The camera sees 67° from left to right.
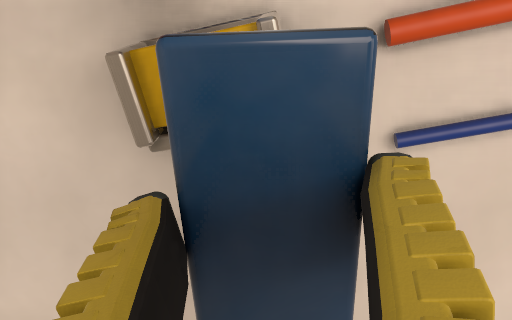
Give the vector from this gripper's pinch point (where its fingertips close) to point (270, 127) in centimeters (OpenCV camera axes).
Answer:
(0.0, -3.0, -1.6)

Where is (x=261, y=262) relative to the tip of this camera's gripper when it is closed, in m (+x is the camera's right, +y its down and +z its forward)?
(-0.003, 0.019, 0.007)

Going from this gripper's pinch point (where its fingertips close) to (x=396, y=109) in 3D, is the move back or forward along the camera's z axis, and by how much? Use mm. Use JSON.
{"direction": "forward", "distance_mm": 153}

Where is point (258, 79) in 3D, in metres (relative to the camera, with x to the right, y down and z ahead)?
(0.001, -0.024, 0.116)

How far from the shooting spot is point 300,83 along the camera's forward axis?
11.6 centimetres

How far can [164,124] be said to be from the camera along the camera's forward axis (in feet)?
0.82

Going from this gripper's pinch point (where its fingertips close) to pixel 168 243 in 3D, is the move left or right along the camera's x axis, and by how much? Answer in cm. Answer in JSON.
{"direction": "left", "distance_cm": 3.2}

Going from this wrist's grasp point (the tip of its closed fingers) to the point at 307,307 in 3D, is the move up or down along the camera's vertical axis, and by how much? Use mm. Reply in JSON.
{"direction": "down", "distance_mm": 39}

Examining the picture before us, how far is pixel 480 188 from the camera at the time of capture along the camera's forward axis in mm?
313

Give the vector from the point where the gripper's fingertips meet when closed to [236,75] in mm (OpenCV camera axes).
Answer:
(-11, -45, -23)

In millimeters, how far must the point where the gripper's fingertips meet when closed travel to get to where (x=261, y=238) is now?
10

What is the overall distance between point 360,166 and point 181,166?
0.06 meters

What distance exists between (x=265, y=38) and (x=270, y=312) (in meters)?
0.11

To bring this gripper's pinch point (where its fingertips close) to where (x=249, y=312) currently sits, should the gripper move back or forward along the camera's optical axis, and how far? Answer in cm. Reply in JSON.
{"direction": "forward", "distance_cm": 1.9}

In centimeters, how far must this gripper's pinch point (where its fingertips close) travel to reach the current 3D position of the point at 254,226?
0.7

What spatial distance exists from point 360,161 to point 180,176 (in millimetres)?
60

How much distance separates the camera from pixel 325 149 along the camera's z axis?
125 millimetres

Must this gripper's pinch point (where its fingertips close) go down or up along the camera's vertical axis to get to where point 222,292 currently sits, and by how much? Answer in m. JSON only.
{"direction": "down", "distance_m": 0.033}

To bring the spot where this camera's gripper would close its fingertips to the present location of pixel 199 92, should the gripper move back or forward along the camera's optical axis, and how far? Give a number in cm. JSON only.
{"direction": "back", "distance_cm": 2.0}

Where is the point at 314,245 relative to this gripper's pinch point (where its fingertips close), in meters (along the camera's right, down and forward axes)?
(0.016, 0.012, 0.003)
